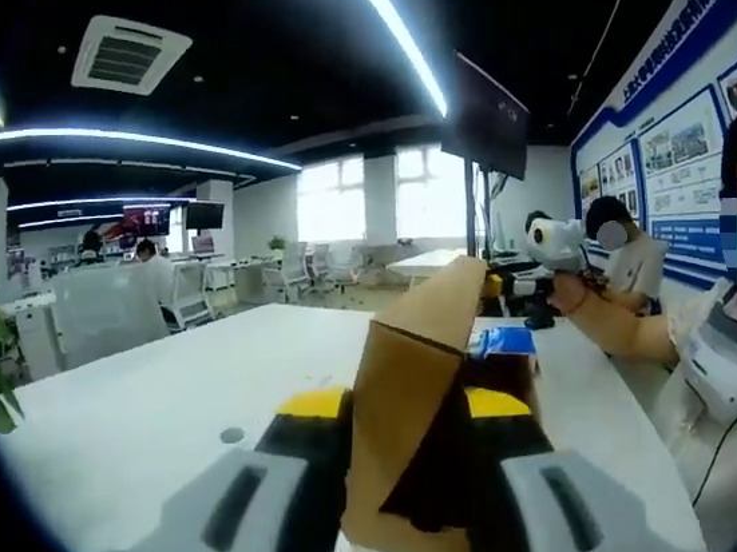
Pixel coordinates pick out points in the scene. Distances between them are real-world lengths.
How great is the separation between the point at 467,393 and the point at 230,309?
4284 millimetres

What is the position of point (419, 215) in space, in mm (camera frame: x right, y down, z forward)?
(836, -999, 4546)

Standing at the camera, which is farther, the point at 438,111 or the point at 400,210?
the point at 400,210

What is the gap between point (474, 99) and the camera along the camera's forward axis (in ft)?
2.389

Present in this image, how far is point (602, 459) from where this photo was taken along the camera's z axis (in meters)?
0.194

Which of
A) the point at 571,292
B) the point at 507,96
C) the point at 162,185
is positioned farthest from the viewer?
the point at 162,185

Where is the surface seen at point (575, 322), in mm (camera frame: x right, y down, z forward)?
(336, 81, 365)

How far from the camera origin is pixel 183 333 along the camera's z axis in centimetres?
75.9

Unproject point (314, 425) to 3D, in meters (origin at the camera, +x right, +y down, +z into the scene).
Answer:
(-0.020, 0.052, 0.088)

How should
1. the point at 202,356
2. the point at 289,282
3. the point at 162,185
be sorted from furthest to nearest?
1. the point at 162,185
2. the point at 289,282
3. the point at 202,356

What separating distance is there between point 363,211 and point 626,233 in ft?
14.295

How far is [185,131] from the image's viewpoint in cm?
280.4

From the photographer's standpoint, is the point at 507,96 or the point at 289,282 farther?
the point at 289,282

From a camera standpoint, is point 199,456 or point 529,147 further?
point 529,147

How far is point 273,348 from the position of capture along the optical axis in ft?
2.216

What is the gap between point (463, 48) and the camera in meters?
1.828

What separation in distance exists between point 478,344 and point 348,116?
3.847 meters

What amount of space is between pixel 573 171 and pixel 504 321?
13.945 ft

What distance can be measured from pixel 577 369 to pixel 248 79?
3191mm

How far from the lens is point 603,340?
345mm

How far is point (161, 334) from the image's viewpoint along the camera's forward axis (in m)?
0.805

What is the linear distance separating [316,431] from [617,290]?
1437 millimetres

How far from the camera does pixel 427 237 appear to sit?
4.511m
